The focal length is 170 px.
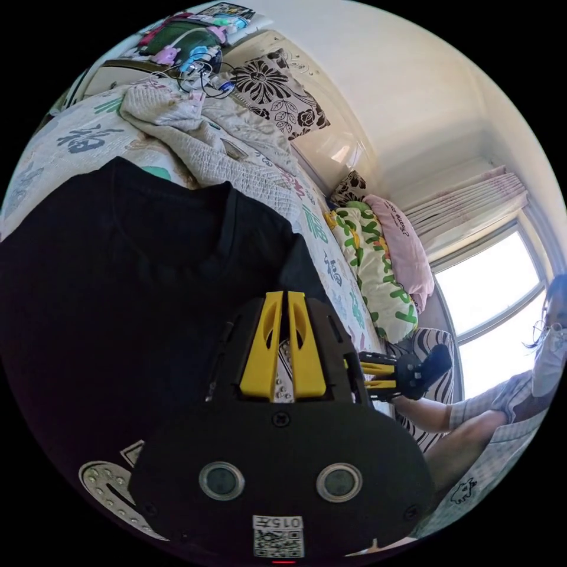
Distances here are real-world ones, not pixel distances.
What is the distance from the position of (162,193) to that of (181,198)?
0.03 metres

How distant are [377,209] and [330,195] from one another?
479 millimetres

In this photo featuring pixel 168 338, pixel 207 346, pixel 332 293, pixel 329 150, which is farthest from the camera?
pixel 329 150

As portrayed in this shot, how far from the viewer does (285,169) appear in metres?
0.60

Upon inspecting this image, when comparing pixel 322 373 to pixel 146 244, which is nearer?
pixel 322 373

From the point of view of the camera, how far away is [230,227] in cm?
21.0

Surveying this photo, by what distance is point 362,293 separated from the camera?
0.84 m

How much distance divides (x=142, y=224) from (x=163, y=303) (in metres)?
0.08

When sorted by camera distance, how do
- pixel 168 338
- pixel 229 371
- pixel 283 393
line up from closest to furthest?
pixel 229 371, pixel 168 338, pixel 283 393

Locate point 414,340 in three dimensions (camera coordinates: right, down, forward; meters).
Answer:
(0.799, 0.318, 0.811)

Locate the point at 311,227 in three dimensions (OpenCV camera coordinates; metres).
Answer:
(0.091, -0.214, 0.544)

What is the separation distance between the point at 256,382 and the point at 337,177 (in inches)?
65.44

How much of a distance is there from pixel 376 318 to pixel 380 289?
0.527 ft

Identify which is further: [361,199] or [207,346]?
[361,199]

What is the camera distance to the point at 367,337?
59.9cm

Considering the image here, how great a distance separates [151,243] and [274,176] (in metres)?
0.30

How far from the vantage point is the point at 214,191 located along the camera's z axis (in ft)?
0.67

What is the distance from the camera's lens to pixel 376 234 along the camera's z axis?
970mm

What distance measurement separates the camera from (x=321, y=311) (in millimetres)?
100

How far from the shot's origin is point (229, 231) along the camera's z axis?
20.8cm

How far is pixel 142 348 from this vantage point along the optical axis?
0.10 metres

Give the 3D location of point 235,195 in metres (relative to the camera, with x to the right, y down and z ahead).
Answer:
(-0.075, -0.141, 0.221)

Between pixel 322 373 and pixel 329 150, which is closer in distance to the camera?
pixel 322 373
